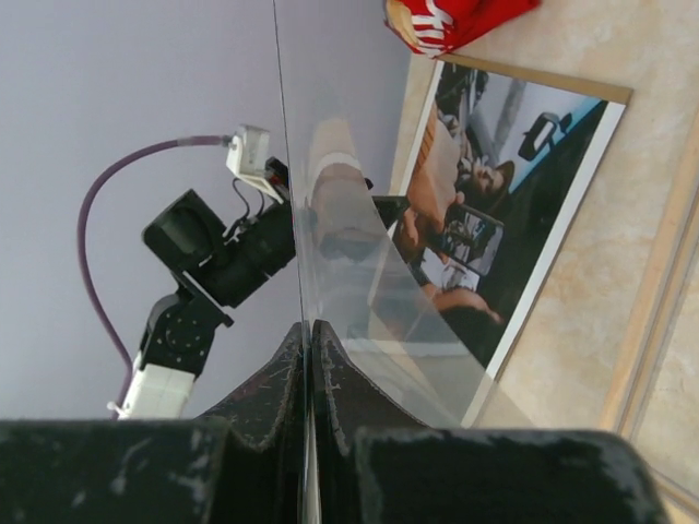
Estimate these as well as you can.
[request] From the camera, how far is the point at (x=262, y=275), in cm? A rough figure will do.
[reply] 47cm
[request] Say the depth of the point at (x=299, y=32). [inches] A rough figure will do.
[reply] 28in
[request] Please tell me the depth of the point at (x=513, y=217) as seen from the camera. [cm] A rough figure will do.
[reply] 53cm
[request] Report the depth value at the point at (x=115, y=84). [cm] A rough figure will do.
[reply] 61cm
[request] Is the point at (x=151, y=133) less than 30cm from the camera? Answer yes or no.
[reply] no
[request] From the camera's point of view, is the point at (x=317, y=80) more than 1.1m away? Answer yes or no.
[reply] no
